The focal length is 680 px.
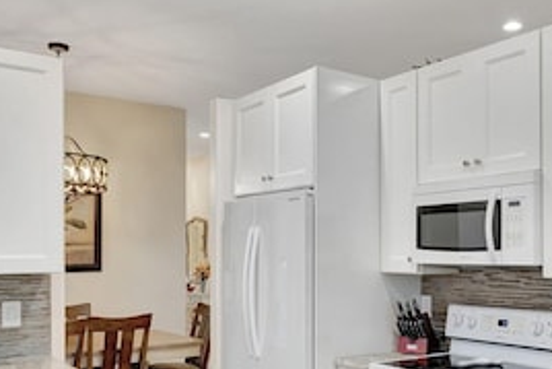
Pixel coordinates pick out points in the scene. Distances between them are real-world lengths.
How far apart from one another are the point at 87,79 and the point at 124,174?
1.05 metres

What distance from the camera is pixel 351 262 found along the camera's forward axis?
348 centimetres

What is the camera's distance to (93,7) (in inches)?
156

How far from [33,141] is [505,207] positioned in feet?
6.99

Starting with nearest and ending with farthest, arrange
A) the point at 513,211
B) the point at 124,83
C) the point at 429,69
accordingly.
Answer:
the point at 513,211
the point at 429,69
the point at 124,83

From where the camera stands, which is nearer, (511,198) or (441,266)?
(511,198)

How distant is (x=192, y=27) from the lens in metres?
4.29

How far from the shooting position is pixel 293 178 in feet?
11.7

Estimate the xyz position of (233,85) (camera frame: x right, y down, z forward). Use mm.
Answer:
(-326, -808, 5724)

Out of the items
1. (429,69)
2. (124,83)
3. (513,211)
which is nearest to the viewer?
(513,211)

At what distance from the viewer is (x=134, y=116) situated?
21.0 feet

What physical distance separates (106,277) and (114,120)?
4.58 feet

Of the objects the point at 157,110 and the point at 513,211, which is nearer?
the point at 513,211

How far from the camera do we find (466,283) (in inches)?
136

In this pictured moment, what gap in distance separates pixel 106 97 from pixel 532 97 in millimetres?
4306

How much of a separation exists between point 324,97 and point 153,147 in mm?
3287

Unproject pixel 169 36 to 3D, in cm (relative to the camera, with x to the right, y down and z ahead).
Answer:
(-65, -94, 447)

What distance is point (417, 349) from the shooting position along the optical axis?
343 centimetres

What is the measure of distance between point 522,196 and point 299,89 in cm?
134

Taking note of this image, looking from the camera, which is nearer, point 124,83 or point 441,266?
point 441,266

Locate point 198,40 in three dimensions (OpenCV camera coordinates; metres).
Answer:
(-0.48, -0.93, 4.53)

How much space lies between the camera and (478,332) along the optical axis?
3214mm

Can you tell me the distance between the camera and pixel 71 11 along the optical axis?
13.2ft
